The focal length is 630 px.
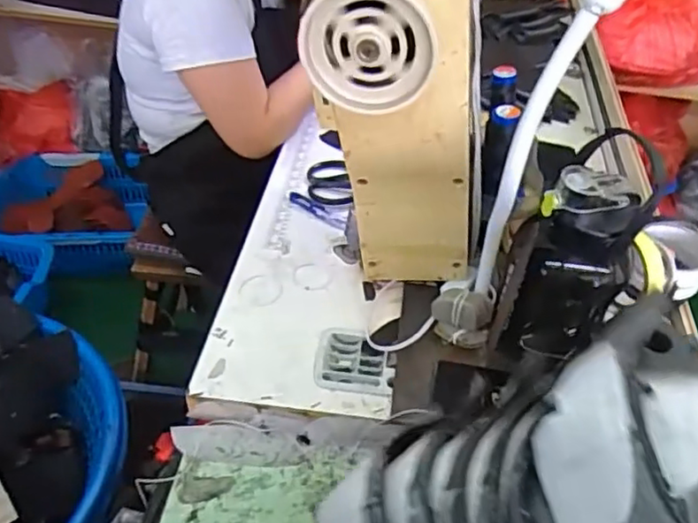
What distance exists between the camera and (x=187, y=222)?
1177mm

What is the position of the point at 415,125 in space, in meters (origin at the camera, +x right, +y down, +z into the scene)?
(0.065, -0.132, 0.608)

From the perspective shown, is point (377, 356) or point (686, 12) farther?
point (686, 12)

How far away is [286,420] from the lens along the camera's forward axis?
681mm

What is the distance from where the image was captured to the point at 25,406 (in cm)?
88.9

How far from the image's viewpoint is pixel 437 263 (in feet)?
2.500

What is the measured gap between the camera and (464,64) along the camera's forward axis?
546 millimetres

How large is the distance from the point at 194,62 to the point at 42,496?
620 mm

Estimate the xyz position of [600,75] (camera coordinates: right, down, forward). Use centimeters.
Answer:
(50.0, -37.1, 121.8)

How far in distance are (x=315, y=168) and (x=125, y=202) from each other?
1.263m

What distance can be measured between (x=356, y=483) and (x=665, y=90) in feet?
5.386

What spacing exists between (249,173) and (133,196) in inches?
45.78

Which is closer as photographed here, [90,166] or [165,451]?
[165,451]

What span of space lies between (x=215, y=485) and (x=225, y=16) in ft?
2.114

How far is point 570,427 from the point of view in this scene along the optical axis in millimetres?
344

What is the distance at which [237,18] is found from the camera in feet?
3.051

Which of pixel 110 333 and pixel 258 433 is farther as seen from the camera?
pixel 110 333

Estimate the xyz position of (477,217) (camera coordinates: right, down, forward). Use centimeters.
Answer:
(15.4, -5.3, 74.5)

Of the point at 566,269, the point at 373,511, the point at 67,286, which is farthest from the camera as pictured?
the point at 67,286

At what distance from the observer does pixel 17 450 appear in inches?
35.15

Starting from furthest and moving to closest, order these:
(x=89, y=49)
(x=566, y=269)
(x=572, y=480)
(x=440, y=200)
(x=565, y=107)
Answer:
1. (x=89, y=49)
2. (x=565, y=107)
3. (x=440, y=200)
4. (x=566, y=269)
5. (x=572, y=480)

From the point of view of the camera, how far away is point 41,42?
85.61 inches

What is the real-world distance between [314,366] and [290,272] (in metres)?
0.161
